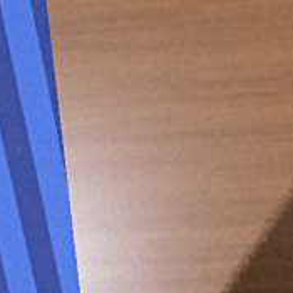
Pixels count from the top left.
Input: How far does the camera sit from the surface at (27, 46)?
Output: The distance from the camera to the surface at (27, 46) is 216 mm.
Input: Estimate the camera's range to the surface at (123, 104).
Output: In this image, the depth of the surface at (123, 104) is roughly 222 mm.
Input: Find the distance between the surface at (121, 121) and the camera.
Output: From where the picture was taken, the surface at (121, 121) is about 224 mm away.
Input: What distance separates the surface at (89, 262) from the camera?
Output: In camera coordinates, the surface at (89, 262) has a depth of 242 mm.
